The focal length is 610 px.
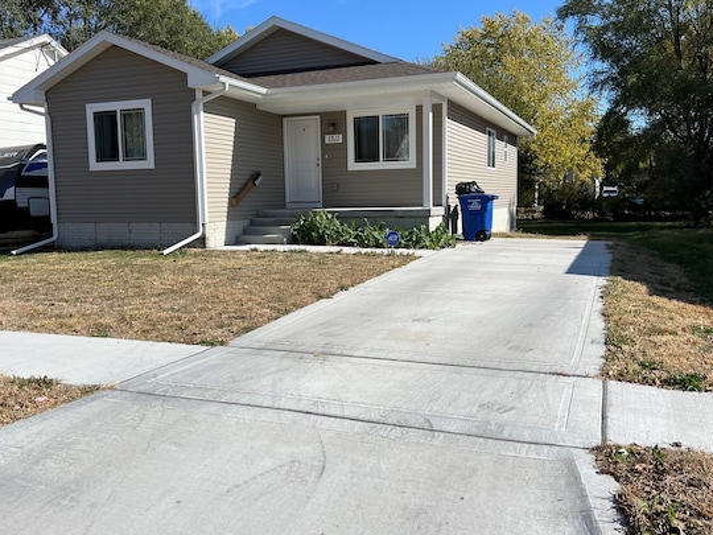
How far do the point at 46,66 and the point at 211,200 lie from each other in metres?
9.66

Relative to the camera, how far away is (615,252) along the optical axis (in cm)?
1172

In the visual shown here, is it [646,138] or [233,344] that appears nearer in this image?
[233,344]

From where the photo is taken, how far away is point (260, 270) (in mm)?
9409

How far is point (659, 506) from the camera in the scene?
258 cm

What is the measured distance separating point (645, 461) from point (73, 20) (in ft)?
110

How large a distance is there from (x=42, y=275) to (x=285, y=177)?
6.61m

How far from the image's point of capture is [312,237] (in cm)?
1276

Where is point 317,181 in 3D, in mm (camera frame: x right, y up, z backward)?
(-924, 2044, -14560)

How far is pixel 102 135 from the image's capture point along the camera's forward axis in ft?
43.8

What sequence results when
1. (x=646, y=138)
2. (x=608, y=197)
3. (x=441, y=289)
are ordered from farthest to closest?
(x=608, y=197), (x=646, y=138), (x=441, y=289)

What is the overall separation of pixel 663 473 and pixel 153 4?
30.8 metres

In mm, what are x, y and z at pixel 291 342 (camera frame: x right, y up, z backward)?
(-570, -657, -5390)

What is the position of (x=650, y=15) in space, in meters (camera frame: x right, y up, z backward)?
(10.62, 9.12, -21.75)

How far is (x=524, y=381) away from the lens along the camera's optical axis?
4.24 metres

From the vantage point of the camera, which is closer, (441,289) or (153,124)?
(441,289)

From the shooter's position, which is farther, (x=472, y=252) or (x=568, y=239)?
(x=568, y=239)

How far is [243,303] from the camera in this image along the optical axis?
7.01 m

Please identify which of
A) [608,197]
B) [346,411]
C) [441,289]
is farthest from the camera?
[608,197]

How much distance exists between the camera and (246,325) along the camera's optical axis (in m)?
6.01

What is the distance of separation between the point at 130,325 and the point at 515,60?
26874 millimetres

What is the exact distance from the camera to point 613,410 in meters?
3.67

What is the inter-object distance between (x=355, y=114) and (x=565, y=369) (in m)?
10.4
